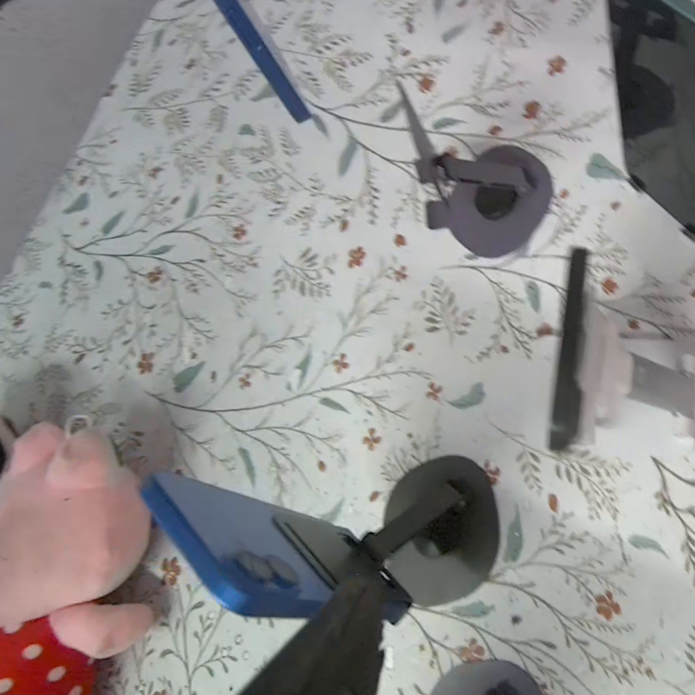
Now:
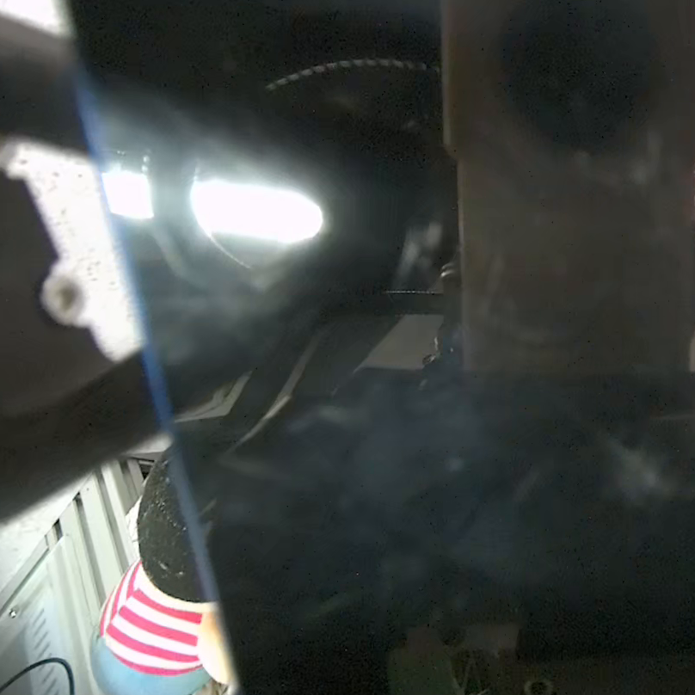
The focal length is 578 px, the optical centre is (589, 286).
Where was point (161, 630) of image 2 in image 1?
out of view
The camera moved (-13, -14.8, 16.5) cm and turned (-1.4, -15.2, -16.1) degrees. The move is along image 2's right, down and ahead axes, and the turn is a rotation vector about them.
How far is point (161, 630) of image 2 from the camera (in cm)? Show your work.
In image 1: out of view, so can't triangulate
Depth by eye: about 36.1 cm
